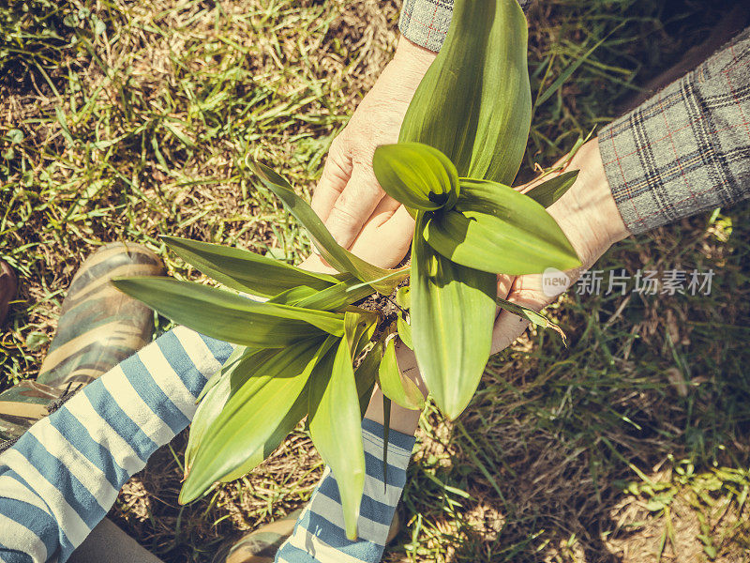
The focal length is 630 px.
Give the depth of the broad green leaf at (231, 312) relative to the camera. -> 0.404 metres
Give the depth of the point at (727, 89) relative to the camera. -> 0.549 metres
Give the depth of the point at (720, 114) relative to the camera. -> 0.552 metres
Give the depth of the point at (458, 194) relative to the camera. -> 0.445 metres
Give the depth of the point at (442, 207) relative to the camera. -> 0.455 metres
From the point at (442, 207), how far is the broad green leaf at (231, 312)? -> 0.167 metres
